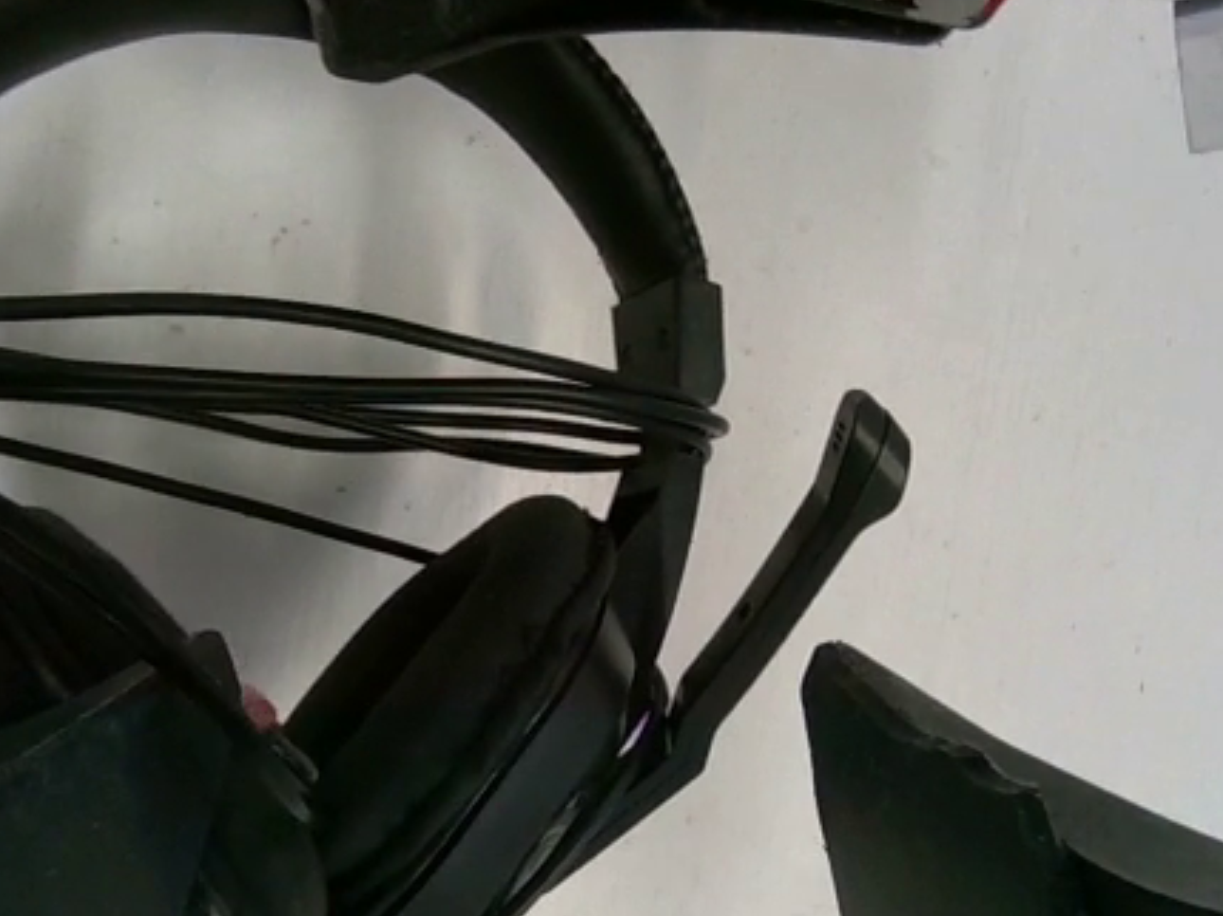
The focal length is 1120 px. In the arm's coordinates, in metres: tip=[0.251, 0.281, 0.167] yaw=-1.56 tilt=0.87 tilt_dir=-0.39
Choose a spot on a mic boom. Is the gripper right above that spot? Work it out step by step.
Mic boom: pixel (792, 587)
Where the gripper would land: (423, 619)
Gap right in the picture ≈ 0.054 m
Gap up in the picture ≈ 0.006 m
Picture right, in the arm's axes = (cos(yaw), sin(yaw)) = (cos(-1.56), sin(-1.56)) = (0.011, -1.000)
Picture up, in the arm's axes = (-sin(yaw), cos(yaw)) = (1.000, 0.011)
Move = gap right · picture right + gap up · picture up = 0.054 · (0.011, -1.000) + 0.006 · (1.000, 0.011) = (0.007, -0.054) m
Goal = tip + move = (0.251, 0.281) + (0.007, -0.054) = (0.258, 0.227) m
Distance to move = √(0.007² + (-0.054)²) = 0.054 m
Lined up (within 0.02 m)? 0.054 ≥ 0.02, so no
